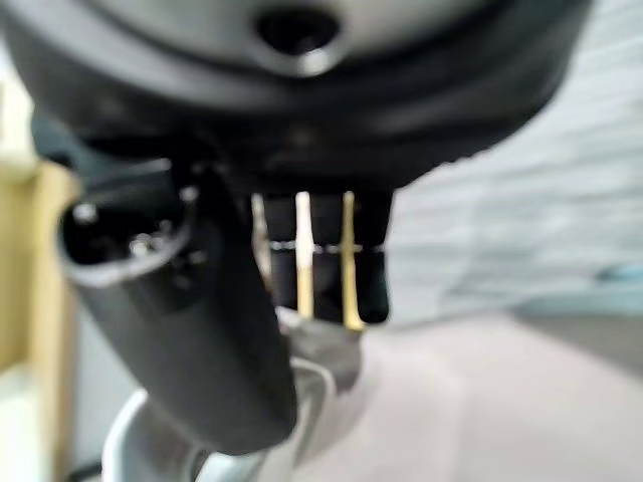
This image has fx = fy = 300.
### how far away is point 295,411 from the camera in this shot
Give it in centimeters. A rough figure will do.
10 centimeters.

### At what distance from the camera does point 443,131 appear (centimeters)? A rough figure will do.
6 centimeters.

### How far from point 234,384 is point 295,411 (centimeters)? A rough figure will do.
3 centimeters.

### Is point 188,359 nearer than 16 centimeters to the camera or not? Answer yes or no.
Yes.

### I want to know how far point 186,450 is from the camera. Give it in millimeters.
126 millimeters.

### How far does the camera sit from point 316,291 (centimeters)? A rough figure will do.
14 centimeters.

